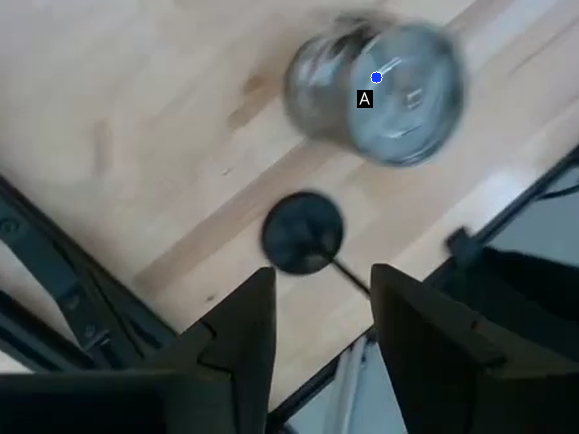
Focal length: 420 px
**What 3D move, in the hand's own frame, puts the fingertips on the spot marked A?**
right by 3.6 centimetres, up by 4.6 centimetres and forward by 11.9 centimetres

